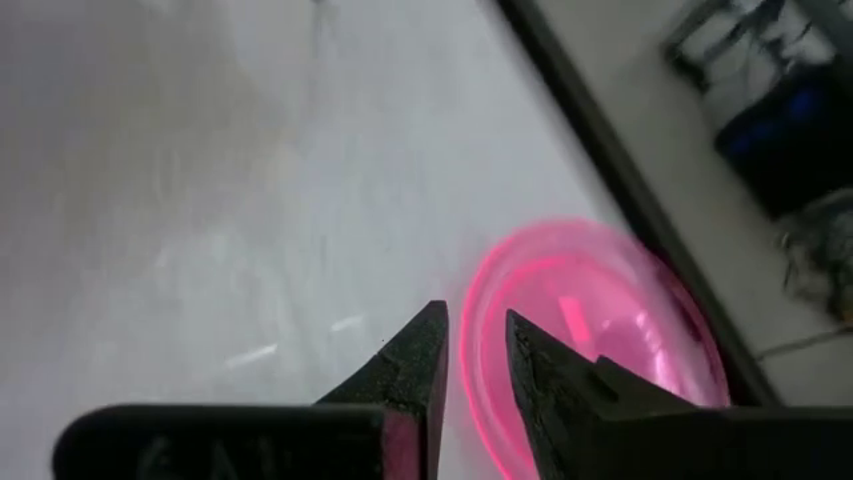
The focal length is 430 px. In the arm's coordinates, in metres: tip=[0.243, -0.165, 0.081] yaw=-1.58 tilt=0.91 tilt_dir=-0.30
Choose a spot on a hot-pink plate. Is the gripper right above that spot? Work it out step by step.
Hot-pink plate: pixel (585, 320)
Spot straight below the gripper: (381, 379)
Error right in the picture: about 0.109 m
Error up in the picture: about 0.038 m
Picture right, in the arm's axes = (cos(yaw), sin(yaw)) = (cos(-1.58), sin(-1.58)) = (-0.009, -1.000)
Picture up, in the arm's axes = (-sin(yaw), cos(yaw)) = (1.000, -0.009)
Move = error right * picture right + error up * picture up = 0.109 * (-0.009, -1.000) + 0.038 * (1.000, -0.009) = (0.037, -0.109) m
New position = tip + move = (0.243, -0.165) + (0.037, -0.109) = (0.280, -0.274) m
Length of the move = sqrt(0.037^2 + (-0.109)^2) = 0.115 m
Lined up (within 0.02 m)? 0.115 >= 0.02, so no
